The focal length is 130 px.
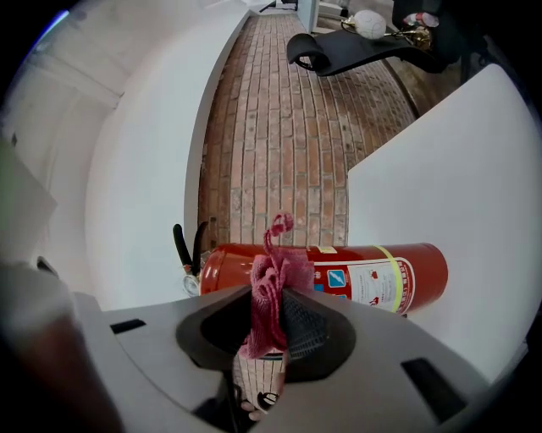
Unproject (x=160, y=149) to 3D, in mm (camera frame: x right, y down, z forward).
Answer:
(-521, -359, 457)

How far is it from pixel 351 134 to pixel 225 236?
799mm

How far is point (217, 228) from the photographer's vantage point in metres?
0.59

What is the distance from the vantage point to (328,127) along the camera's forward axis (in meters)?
0.51

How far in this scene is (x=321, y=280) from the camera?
0.426 ft

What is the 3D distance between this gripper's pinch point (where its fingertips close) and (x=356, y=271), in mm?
115

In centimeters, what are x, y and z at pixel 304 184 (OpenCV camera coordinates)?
(15.9, -16.9, 53.5)

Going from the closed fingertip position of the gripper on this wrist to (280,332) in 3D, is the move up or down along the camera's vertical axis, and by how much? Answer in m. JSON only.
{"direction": "down", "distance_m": 0.035}

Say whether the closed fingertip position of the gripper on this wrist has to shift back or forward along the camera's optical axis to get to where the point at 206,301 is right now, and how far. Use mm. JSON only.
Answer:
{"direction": "back", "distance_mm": 41}

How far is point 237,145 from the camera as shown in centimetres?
56.3

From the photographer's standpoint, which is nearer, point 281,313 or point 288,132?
point 281,313

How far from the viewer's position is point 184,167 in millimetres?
446

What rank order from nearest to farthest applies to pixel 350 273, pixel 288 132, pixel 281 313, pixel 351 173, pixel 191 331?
pixel 191 331 < pixel 281 313 < pixel 350 273 < pixel 351 173 < pixel 288 132

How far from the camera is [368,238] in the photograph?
0.37 meters

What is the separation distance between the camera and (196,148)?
49.1 centimetres

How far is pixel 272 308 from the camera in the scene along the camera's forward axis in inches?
3.48

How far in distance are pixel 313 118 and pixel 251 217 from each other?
58.4 cm

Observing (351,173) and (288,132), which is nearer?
(351,173)

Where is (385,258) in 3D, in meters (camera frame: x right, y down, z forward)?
(0.161, 0.048, 0.135)

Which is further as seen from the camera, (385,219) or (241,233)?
(241,233)

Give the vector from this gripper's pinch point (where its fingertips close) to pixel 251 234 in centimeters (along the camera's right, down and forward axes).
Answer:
(-6.6, -0.1, 46.4)

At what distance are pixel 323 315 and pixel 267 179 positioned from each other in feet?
1.83

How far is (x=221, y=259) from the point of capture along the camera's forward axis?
6.25 inches

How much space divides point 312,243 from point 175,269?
61.0 centimetres

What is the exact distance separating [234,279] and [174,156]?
23.89 inches

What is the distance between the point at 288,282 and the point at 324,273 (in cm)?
5.9

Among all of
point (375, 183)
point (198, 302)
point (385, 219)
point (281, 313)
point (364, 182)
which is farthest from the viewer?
point (364, 182)
